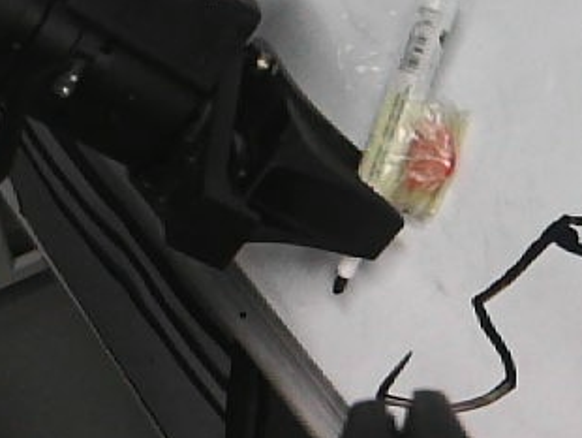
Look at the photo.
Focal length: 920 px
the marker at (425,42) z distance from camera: 340 millimeters
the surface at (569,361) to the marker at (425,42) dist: 128 millimeters
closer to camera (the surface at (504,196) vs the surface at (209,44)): the surface at (209,44)
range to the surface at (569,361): 317 millimeters
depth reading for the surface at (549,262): 325 millimeters
